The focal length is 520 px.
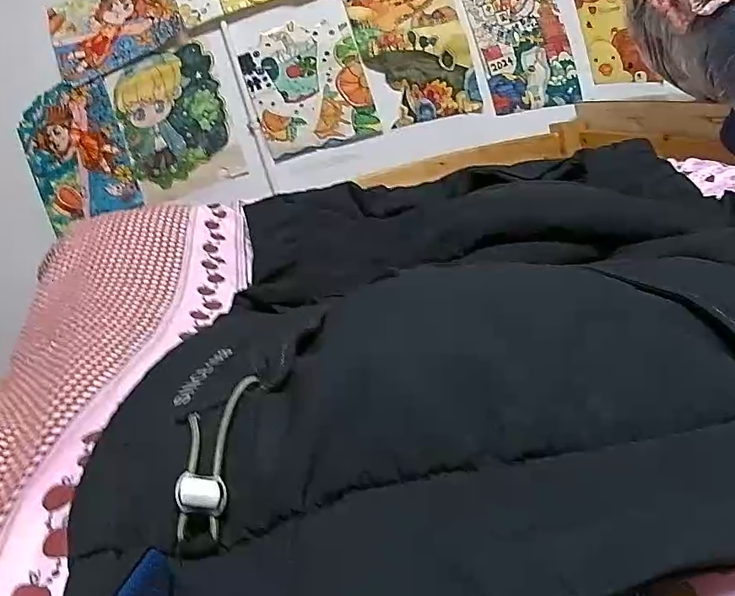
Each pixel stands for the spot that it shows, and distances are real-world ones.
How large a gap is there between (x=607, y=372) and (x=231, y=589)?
0.107 metres

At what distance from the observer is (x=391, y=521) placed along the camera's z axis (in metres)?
0.103

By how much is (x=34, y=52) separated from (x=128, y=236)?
85.6cm

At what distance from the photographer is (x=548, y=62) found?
3.832 feet

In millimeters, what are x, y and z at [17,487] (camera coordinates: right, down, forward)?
(-170, 82, 196)

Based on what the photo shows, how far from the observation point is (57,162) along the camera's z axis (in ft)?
3.493

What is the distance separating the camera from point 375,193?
1.959 ft

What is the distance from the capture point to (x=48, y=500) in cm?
17.8

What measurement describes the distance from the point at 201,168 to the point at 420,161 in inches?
19.83

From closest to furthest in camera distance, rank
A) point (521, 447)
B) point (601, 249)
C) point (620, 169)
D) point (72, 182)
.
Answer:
point (521, 447) → point (601, 249) → point (620, 169) → point (72, 182)

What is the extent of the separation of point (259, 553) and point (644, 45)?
105.3 cm

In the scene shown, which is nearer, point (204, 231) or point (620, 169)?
point (620, 169)

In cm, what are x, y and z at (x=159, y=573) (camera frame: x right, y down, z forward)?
(-4.8, 6.0, 9.7)

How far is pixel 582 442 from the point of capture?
111 mm

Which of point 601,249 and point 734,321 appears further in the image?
point 601,249

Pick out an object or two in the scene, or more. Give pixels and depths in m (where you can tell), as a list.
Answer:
- white cord toggle [201, 493]
- black padded jacket [469, 408]: 0.120 m

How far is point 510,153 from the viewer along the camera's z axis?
1.167 metres

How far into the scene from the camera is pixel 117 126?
42.05 inches
